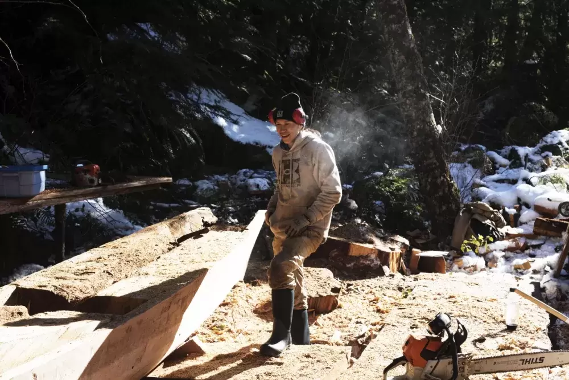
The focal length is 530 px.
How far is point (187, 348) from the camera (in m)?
4.277
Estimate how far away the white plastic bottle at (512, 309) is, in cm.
441.8
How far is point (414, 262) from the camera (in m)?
7.746
